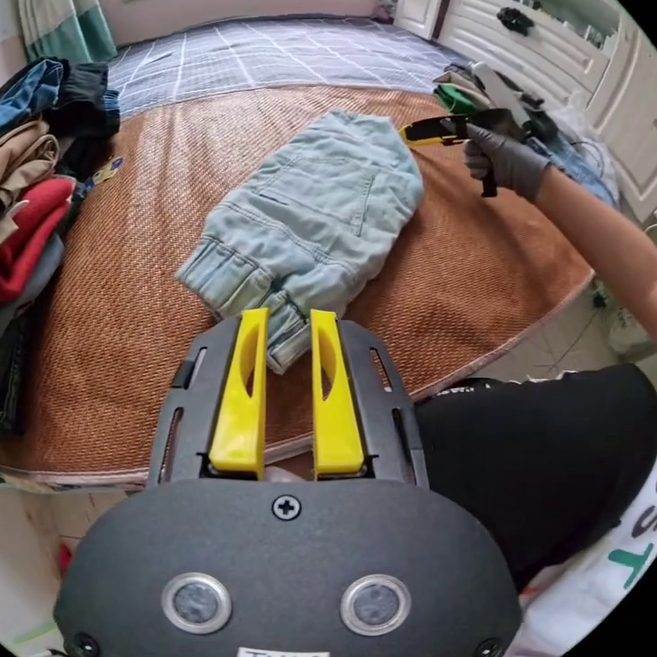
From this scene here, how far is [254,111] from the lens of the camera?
111.5 centimetres

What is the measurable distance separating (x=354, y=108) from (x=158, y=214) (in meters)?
1.397

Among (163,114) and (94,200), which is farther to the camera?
(163,114)

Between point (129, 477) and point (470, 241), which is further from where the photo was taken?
point (470, 241)

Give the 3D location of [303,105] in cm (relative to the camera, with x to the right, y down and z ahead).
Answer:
(-10.7, -137.4, 120.0)

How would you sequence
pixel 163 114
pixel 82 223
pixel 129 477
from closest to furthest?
pixel 129 477 < pixel 82 223 < pixel 163 114

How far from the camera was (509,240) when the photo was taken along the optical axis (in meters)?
1.045

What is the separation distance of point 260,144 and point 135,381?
1143mm

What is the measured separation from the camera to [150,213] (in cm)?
74.6

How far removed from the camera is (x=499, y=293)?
903 millimetres

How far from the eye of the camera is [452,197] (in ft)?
3.481

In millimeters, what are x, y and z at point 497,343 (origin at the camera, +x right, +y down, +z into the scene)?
(616, 61, 825)

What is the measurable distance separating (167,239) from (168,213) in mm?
137

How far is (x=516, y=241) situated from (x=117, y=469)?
71.84 inches

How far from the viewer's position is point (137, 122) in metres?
0.964

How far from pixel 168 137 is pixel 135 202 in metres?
0.558

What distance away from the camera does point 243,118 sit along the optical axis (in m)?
1.072

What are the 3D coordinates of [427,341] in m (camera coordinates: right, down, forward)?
(0.307, 0.040, 0.760)

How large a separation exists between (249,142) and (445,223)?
3.238ft

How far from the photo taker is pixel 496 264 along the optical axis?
95.6cm

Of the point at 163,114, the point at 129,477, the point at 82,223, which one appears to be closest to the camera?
the point at 129,477

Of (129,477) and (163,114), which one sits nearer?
(129,477)

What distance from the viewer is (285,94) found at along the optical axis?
1.244 meters
